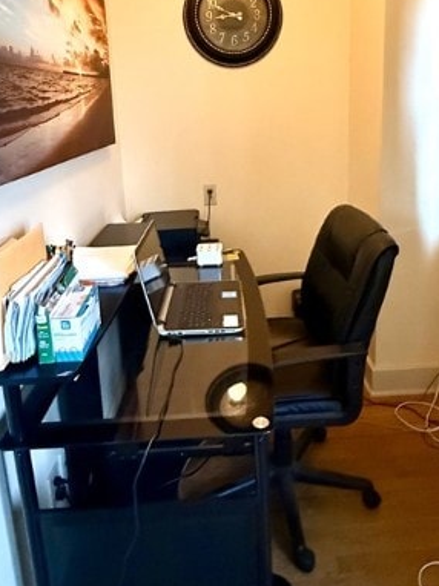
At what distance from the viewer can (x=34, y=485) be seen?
116cm

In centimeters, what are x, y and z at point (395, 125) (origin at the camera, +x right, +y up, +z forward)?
(79, 76, 188)

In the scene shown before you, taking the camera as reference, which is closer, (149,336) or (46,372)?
(46,372)

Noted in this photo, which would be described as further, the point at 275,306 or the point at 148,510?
the point at 275,306

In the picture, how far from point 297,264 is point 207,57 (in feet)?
4.15

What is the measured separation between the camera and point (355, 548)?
5.50 feet

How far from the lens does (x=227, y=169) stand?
2397mm

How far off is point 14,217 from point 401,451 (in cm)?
178

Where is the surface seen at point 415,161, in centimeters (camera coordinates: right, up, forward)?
(90, 61, 194)

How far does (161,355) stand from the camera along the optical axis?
1.33 meters

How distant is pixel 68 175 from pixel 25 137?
45 centimetres

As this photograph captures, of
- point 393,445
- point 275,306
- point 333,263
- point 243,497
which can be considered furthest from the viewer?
point 275,306

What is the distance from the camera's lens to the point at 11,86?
3.38ft

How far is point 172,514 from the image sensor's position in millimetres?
1213

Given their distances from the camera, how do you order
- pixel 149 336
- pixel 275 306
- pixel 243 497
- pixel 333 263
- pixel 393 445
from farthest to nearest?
pixel 275 306, pixel 393 445, pixel 333 263, pixel 149 336, pixel 243 497

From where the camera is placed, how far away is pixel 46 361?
0.99 metres

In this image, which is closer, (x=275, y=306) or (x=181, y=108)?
(x=181, y=108)

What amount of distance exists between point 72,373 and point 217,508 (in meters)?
0.51

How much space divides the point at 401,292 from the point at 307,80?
1184mm

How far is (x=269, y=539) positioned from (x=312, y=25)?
7.13 feet

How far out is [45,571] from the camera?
1.24m

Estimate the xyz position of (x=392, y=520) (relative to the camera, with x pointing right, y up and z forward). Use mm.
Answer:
(608, -757, 1755)

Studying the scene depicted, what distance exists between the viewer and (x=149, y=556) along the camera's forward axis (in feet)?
4.11
